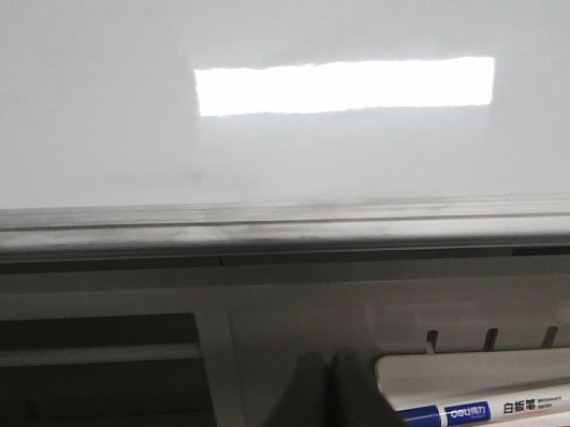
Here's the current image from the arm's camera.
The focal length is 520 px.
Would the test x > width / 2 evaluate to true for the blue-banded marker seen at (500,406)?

Yes.

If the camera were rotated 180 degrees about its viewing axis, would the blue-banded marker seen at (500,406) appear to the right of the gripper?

No.

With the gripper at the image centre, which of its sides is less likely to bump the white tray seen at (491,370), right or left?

Left.

